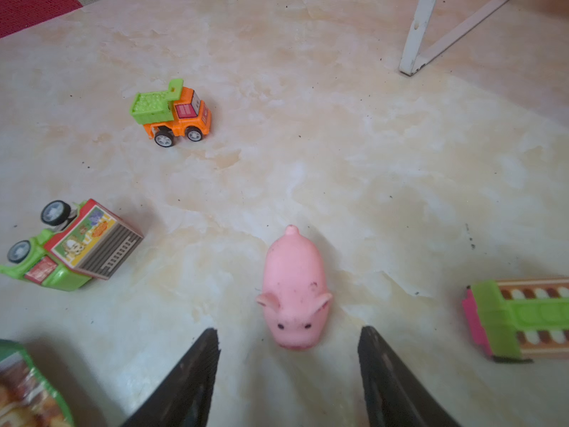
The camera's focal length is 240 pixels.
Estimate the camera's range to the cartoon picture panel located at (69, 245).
12.4 centimeters
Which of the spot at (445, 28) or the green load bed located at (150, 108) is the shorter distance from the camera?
The green load bed located at (150, 108)
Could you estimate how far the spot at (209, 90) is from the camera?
21.5 centimeters
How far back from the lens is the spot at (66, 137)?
20.4 centimeters
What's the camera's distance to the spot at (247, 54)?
23.6 centimeters
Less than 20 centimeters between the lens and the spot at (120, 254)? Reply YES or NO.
YES
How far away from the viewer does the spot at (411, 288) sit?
12.4 centimeters
